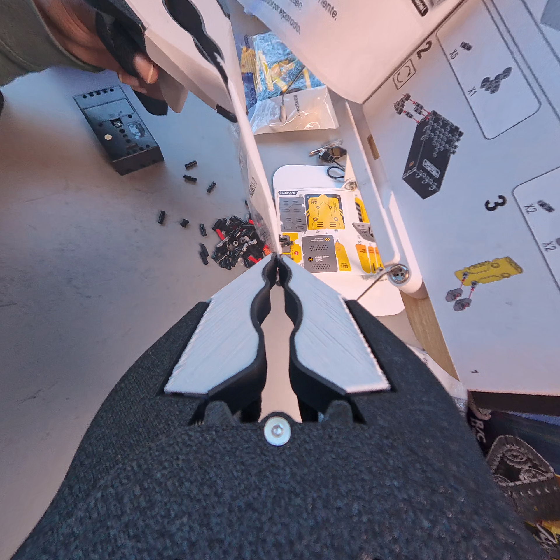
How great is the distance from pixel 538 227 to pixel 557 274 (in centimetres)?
2.1

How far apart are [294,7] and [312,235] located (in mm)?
207

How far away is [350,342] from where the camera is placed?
0.078 metres

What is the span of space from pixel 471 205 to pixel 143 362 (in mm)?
156

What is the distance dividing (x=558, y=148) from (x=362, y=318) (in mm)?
105

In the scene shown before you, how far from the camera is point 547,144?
0.096 metres

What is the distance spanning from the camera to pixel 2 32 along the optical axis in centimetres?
18.1

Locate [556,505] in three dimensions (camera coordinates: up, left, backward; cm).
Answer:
(-19.0, -23.3, -19.8)

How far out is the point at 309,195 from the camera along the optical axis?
1.074 ft

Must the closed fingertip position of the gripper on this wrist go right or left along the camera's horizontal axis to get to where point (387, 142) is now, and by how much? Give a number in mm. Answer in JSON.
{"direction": "right", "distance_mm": 68}

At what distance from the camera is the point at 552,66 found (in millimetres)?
95

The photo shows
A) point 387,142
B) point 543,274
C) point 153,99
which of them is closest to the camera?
point 543,274

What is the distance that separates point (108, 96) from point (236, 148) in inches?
6.46

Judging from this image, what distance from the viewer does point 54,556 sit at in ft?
0.121

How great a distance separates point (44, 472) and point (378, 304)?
0.377 meters

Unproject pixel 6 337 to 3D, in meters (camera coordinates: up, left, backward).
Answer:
(-0.056, 0.266, -0.229)

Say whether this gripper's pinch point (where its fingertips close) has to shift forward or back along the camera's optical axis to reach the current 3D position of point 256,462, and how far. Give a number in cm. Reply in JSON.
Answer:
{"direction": "back", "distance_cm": 10.6}

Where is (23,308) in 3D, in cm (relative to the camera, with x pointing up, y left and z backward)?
(-2.9, 26.0, -23.8)

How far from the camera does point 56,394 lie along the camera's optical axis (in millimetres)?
224

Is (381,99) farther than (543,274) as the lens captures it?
Yes

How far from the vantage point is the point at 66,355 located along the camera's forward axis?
0.234m

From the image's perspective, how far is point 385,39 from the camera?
0.406 feet

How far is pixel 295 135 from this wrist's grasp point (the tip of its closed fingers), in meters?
0.297

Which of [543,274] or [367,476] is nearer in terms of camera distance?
[367,476]

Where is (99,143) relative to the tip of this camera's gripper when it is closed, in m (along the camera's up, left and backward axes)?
(0.160, 0.231, -0.149)

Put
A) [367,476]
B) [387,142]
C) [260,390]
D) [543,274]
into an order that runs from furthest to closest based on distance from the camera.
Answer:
[387,142] > [543,274] > [260,390] > [367,476]
